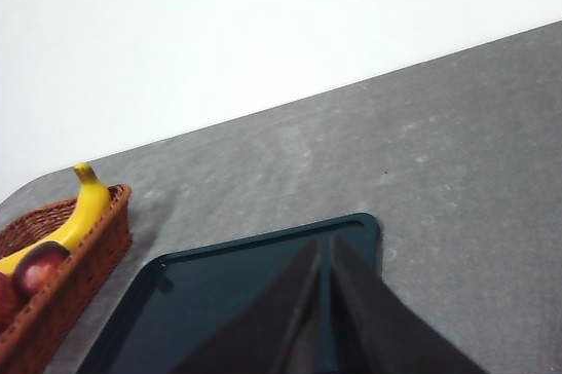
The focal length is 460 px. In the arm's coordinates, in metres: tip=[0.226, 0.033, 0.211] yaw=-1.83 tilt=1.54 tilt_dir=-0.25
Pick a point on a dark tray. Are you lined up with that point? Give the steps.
Dark tray: pixel (207, 297)
Going straight down, the gripper lands: below the image
Error right in the image ≈ -0.188 m
Error up in the image ≈ 0.239 m
Image right, in the arm's axes = (cos(yaw), sin(yaw)) = (cos(-1.83), sin(-1.83)) = (-0.256, -0.967)
Image up, in the arm's axes = (-sin(yaw), cos(yaw)) = (0.967, -0.256)
Move = error right × image right + error up × image up = -0.188 × (-0.256, -0.967) + 0.239 × (0.967, -0.256) = (0.279, 0.121) m
Goal = tip + move = (0.226, 0.033) + (0.279, 0.121) = (0.505, 0.154) m
Distance to move = √(0.279² + 0.121²) = 0.304 m
Lined up (within 0.02 m)? 0.304 ≥ 0.02, so no
